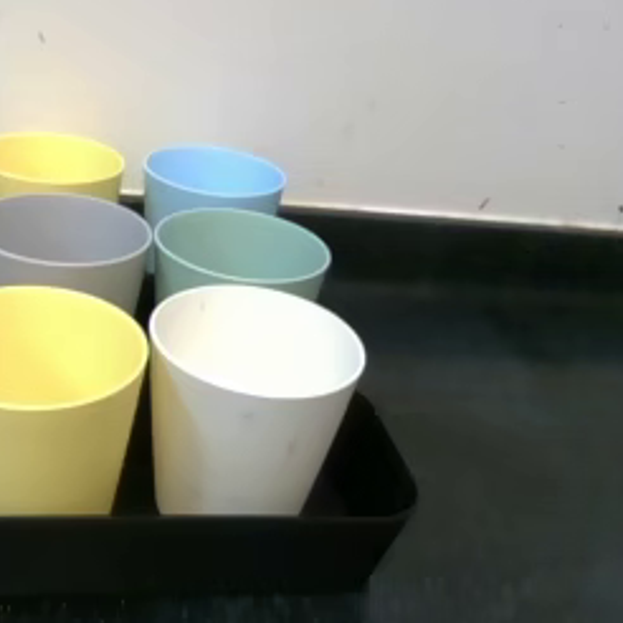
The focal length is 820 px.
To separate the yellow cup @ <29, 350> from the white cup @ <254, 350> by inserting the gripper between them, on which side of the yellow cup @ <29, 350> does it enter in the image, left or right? Right.
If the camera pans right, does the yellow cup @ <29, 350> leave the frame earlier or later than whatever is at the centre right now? Earlier.
